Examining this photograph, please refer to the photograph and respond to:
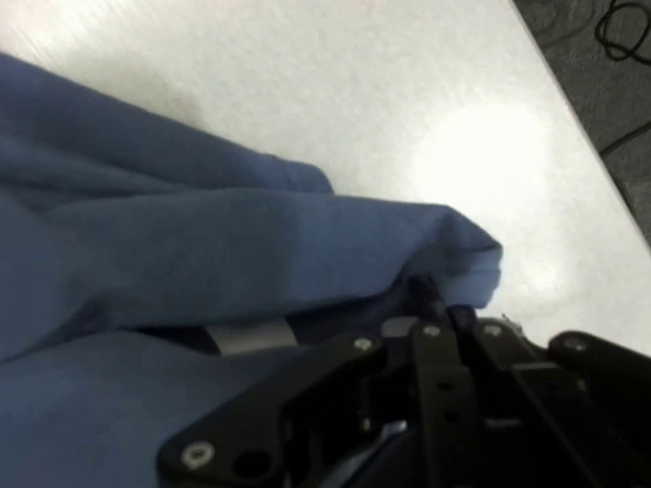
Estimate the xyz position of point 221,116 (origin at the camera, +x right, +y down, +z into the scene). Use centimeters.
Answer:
(-3.8, -4.7, 18.4)

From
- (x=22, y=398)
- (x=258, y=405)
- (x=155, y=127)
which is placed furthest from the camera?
(x=155, y=127)

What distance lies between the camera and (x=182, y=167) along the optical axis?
0.180 metres

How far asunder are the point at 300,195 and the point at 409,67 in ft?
0.220

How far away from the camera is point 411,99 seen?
0.629 ft

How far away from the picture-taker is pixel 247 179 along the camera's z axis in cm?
18.5

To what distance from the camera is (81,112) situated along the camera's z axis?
17.0 cm

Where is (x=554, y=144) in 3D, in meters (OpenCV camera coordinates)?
(0.094, -0.041, 0.201)

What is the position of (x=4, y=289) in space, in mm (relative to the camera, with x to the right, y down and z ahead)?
(-97, 14, 154)

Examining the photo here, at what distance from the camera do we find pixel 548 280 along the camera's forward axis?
21.0 centimetres

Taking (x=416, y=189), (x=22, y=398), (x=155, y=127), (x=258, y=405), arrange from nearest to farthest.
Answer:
(x=258, y=405), (x=22, y=398), (x=155, y=127), (x=416, y=189)

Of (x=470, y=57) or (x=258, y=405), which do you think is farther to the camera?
(x=470, y=57)

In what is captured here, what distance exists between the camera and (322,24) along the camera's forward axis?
18.3cm

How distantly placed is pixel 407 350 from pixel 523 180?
0.112 metres

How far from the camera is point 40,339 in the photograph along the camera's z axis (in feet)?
0.516

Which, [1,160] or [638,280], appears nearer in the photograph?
[1,160]

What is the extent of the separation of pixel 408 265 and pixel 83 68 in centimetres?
13.4

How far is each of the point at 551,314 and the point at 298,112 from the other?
0.137 m

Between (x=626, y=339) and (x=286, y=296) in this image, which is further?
(x=626, y=339)

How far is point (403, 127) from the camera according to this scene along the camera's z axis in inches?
7.59

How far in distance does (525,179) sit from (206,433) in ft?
0.537

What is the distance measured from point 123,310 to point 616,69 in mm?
1095

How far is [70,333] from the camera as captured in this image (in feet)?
0.535
